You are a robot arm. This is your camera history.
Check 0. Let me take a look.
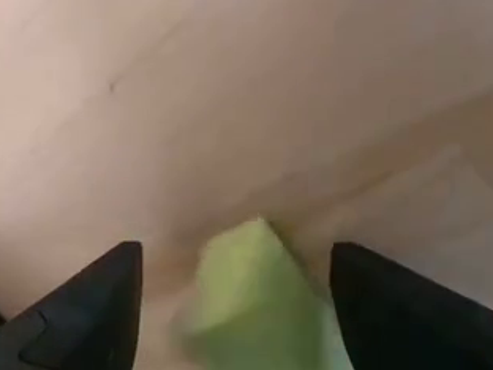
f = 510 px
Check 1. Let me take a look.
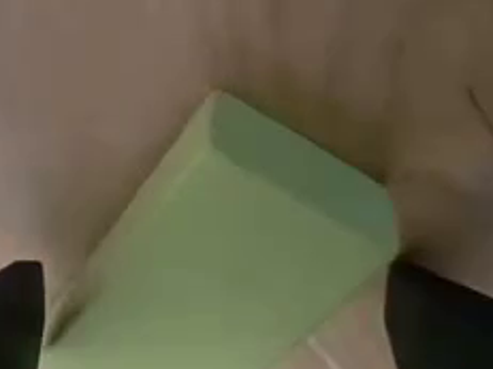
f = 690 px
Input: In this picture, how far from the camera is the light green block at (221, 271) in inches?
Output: I'd estimate 4 inches.
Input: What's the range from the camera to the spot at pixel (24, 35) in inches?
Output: Its depth is about 4 inches.
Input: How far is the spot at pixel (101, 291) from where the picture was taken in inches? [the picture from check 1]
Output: Looks like 4 inches.
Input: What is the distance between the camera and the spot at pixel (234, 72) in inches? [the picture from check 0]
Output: Approximately 4 inches.
